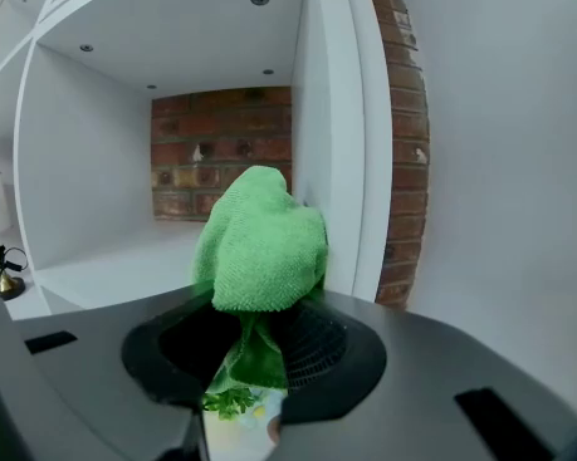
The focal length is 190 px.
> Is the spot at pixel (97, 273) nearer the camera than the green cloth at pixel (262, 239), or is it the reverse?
It looks like the green cloth is nearer.
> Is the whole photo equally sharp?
No, the dark gripper parts near the bottom look blurry, while the brick and shelving behind are clearer.
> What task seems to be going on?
The gripper seems to be holding up a green cloth in front of a white shelving unit, perhaps to wipe it or put the cloth away.
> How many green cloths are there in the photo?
There is one green cloth.
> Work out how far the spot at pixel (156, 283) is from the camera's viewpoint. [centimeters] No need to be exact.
14 cm from the camera.
